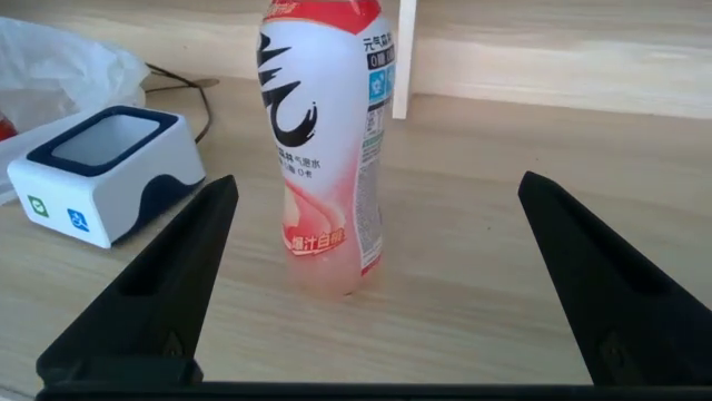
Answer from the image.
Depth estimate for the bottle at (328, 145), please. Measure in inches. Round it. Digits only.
7
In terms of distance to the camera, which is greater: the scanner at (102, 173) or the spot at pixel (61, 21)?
spot at pixel (61, 21)
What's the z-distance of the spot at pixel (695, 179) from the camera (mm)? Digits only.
336
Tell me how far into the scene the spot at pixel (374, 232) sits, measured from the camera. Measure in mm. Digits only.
217
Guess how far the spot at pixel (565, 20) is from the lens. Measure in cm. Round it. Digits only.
43
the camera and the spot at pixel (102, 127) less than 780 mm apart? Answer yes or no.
yes
